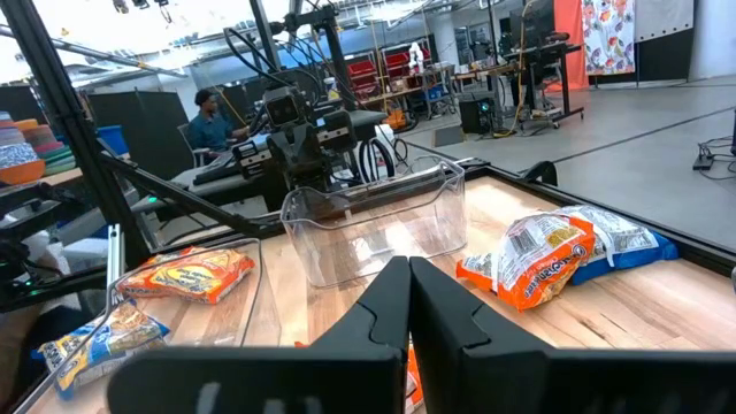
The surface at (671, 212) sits 2.37 meters from the camera.
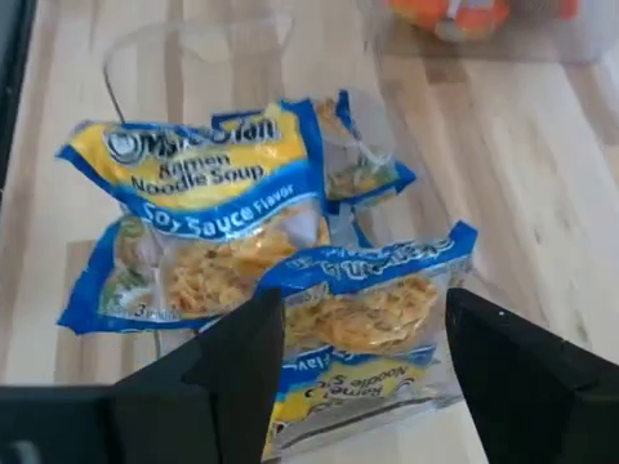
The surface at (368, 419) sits 0.25 meters from the camera.
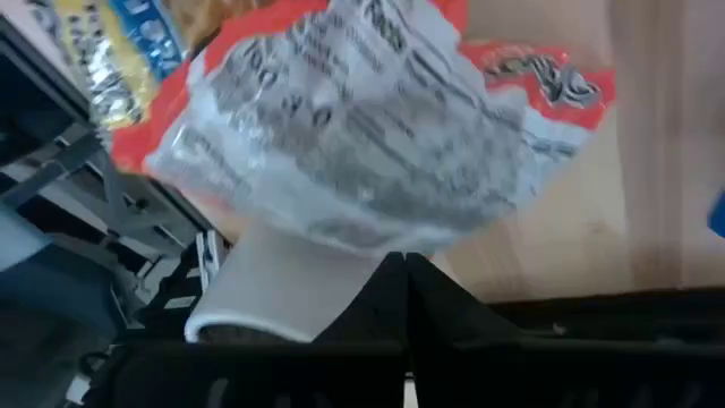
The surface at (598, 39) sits 0.10 meters from the camera.
